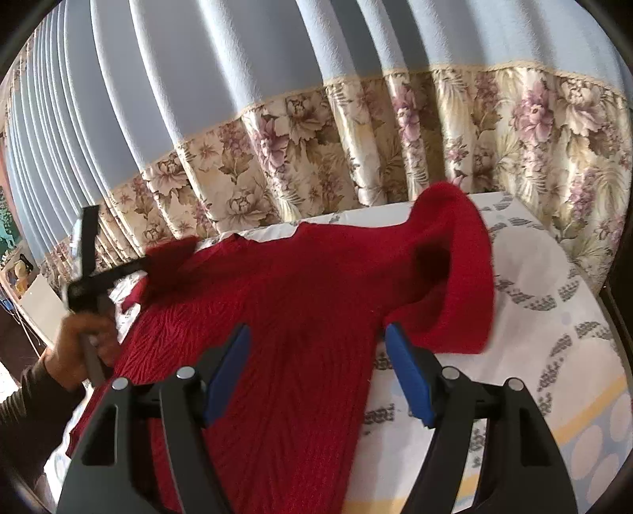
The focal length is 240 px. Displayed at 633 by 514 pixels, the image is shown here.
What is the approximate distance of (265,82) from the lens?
399 millimetres

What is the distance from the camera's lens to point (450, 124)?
0.38 m

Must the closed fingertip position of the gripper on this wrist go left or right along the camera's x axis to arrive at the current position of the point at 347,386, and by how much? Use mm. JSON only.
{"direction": "right", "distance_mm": 24}

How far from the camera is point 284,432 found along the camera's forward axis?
0.527 ft

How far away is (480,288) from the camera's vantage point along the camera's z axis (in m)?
0.15

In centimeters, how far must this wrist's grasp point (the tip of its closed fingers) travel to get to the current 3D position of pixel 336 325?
11.5

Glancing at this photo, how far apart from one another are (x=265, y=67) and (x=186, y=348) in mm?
535

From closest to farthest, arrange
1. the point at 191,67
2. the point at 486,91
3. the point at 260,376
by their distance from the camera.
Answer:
the point at 260,376 → the point at 486,91 → the point at 191,67

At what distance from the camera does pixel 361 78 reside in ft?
1.26

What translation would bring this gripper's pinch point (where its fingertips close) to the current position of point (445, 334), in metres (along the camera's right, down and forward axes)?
(0.098, 0.021, 0.034)

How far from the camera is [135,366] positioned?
0.26 m

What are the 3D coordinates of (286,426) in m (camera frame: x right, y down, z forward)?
(-0.025, 0.138, 0.165)

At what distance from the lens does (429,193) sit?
217 mm

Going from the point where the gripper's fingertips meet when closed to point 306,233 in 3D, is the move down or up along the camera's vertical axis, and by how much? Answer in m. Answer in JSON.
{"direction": "up", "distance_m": 0.079}

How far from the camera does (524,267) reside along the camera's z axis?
0.712 ft

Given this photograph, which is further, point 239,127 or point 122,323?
point 239,127

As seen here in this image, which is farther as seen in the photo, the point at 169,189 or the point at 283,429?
the point at 169,189

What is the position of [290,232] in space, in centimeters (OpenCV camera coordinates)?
(-5.0, -5.0, 45.4)

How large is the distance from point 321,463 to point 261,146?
541 millimetres

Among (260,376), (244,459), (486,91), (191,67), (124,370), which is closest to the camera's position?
(244,459)

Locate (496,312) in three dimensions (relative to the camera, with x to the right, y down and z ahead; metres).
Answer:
(0.184, 0.055, 0.195)

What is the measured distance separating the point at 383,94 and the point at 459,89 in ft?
0.60

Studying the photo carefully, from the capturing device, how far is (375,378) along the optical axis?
7.64 inches

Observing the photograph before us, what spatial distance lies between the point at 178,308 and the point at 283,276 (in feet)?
0.61

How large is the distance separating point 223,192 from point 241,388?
53.1 centimetres

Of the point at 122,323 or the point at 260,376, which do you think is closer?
the point at 260,376

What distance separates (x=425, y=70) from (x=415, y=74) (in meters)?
0.08
